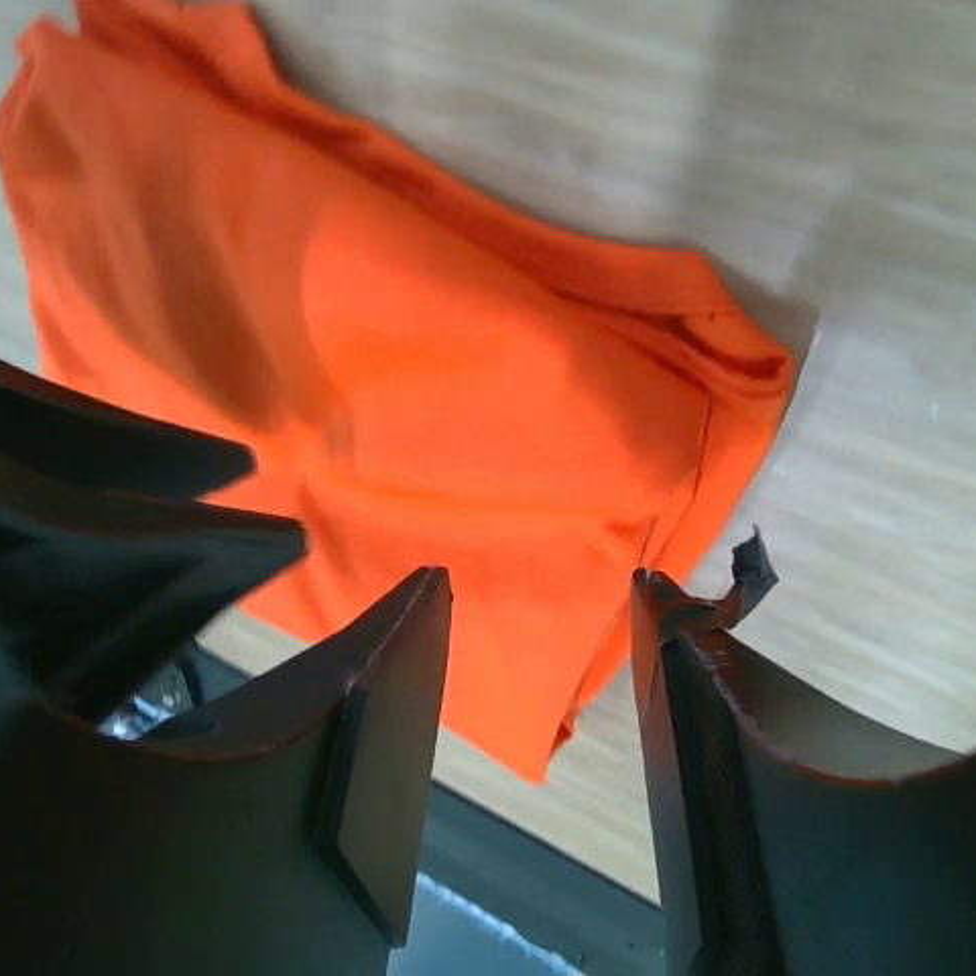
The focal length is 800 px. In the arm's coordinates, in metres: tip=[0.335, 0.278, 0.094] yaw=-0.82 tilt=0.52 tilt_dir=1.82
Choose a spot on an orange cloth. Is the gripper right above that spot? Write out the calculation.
Orange cloth: at (533, 407)
Where the gripper would land: (640, 445)
Offset right in the picture: about -0.028 m
Offset up in the picture: about 0.003 m
Picture right, in the arm's axes = (cos(yaw), sin(yaw)) = (cos(-0.82), sin(-0.82)) = (0.682, -0.731)
Picture up, in the arm's axes = (-sin(yaw), cos(yaw)) = (0.731, 0.682)
Move = offset right * picture right + offset up * picture up = -0.028 * (0.682, -0.731) + 0.003 * (0.731, 0.682) = (-0.017, 0.023) m
Target = tip + move = (0.335, 0.278) + (-0.017, 0.023) = (0.318, 0.301) m
Distance to move = sqrt((-0.017)^2 + 0.023^2) = 0.029 m
Lined up (within 0.02 m)? 0.029 >= 0.02, so no
